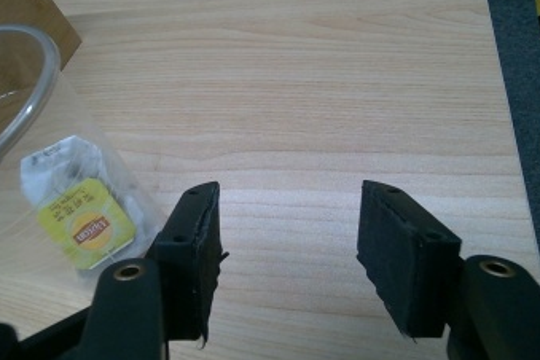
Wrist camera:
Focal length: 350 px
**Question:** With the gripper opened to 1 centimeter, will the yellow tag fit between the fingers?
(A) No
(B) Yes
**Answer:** (A) No

